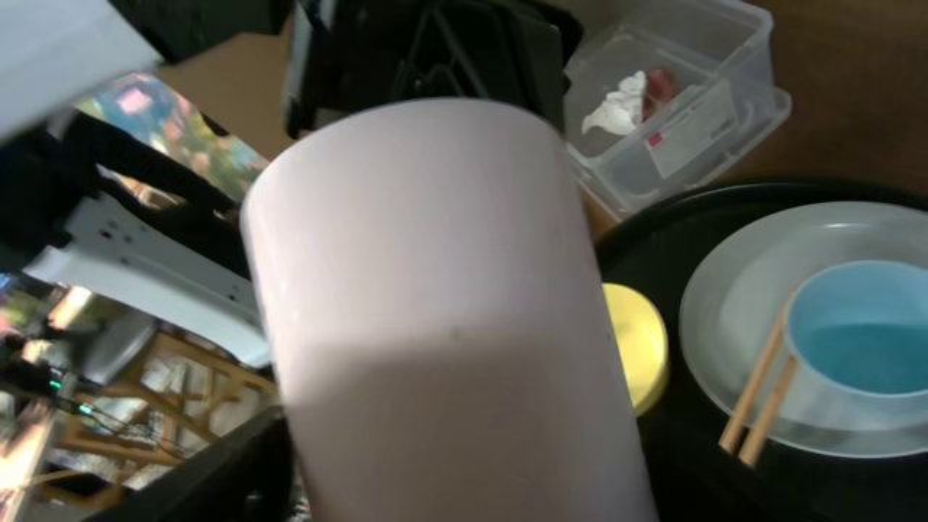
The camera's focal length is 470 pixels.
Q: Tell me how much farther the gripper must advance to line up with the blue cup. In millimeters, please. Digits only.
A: 171
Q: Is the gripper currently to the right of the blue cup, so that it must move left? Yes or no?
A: no
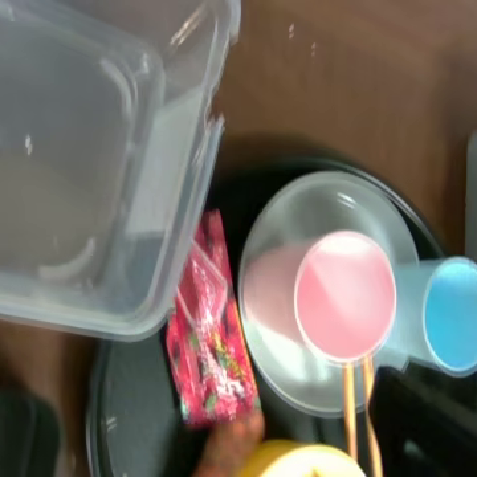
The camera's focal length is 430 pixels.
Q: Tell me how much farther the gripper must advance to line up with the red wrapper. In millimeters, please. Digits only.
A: 160
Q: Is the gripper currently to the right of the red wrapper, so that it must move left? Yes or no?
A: no
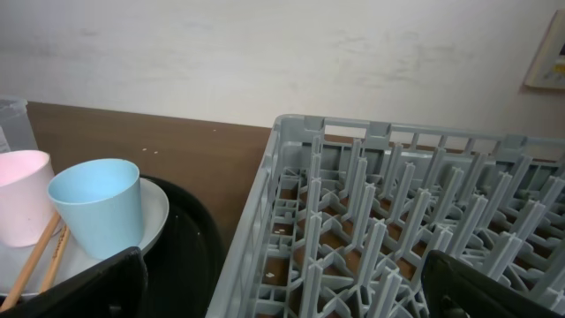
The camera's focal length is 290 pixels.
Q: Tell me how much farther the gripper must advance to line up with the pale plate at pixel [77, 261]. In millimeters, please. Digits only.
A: 151
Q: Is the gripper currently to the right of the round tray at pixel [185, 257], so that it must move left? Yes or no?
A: yes
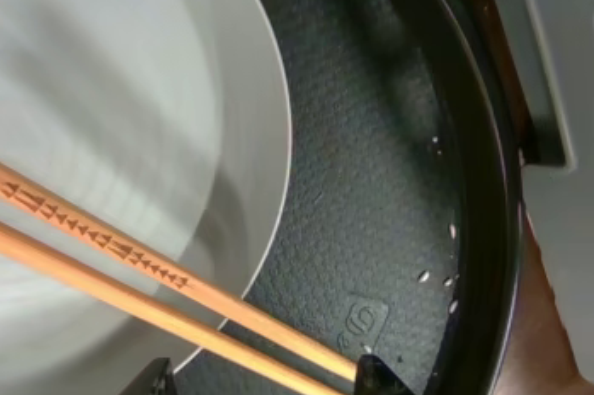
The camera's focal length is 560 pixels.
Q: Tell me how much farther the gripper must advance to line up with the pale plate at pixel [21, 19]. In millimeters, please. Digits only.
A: 104
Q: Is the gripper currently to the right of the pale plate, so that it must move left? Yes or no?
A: yes
